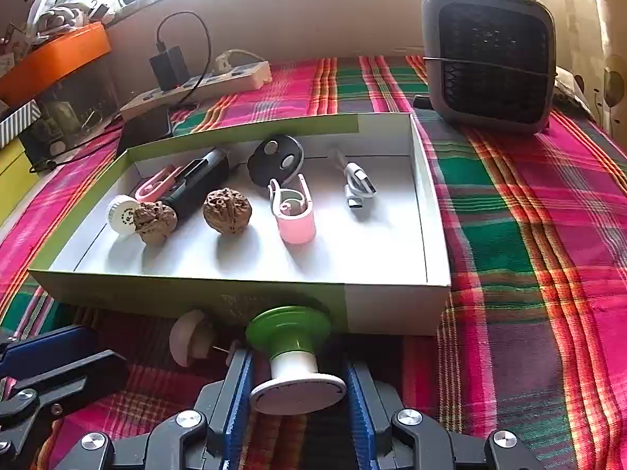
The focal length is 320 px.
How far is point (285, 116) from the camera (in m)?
0.286
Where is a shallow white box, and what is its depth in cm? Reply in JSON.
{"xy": [374, 267], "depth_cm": 15.1}
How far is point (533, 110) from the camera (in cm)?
18.4
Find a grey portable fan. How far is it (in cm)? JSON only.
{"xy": [491, 40], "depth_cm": 16.1}
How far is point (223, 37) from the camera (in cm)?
45.0
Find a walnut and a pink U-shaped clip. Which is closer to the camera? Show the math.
Walnut: pixel (228, 211), depth ≈ 17.1 cm
Pink U-shaped clip: pixel (160, 182), depth ≈ 22.2 cm
Compare the depths: 17.1 < 22.2
Answer: walnut
